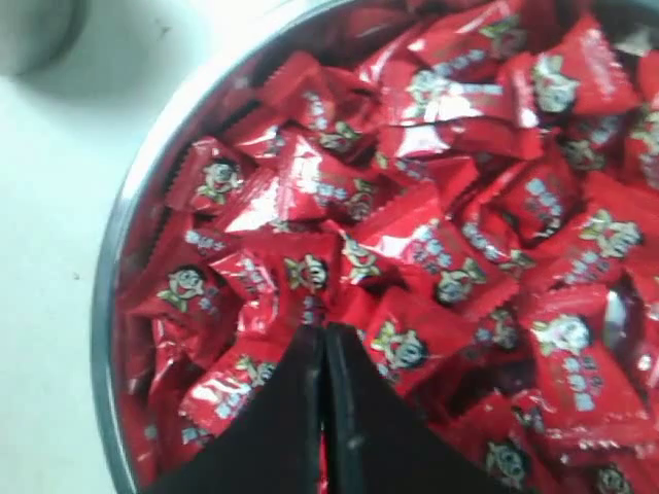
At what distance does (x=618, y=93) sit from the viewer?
13.4 cm

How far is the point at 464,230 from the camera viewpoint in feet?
0.513

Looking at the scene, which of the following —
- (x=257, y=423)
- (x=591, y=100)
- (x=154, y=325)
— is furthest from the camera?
(x=154, y=325)

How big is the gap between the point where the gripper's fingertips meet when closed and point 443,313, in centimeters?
4.4

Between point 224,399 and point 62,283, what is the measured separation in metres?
0.101

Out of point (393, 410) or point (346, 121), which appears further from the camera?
point (346, 121)

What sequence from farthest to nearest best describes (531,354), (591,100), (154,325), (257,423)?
(154,325) > (531,354) > (591,100) > (257,423)

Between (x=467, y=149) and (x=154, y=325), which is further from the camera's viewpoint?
(x=154, y=325)

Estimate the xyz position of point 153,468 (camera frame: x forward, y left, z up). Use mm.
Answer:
(177, 60, -84)

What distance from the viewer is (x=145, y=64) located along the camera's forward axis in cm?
20.9

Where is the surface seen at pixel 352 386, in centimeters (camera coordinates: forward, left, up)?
(8.7, -0.4, -2.8)

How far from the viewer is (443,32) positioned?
0.490 ft

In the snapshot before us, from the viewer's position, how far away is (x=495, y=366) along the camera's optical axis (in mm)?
159

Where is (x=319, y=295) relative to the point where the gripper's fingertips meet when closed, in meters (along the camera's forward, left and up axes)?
(0.045, 0.002, 0.009)

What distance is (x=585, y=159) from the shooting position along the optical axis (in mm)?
154

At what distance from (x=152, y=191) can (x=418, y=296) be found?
9.4 centimetres

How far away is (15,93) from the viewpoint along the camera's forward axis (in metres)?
0.227

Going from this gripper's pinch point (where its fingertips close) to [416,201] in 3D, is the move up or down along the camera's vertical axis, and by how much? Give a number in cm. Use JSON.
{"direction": "up", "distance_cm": 3.9}

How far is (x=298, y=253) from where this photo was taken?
0.541 ft

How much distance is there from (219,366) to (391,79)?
110mm

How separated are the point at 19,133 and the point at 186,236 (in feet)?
0.359

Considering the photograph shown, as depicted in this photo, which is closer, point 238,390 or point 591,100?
point 591,100

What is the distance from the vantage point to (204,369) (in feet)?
0.611

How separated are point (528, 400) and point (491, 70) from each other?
99 mm

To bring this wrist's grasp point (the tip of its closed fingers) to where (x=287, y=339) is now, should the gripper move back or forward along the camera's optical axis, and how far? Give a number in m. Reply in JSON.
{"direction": "forward", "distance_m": 0.042}

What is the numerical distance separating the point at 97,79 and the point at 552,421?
8.32 inches

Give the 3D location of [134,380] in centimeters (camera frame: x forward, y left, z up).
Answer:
(18.1, 6.8, -5.5)
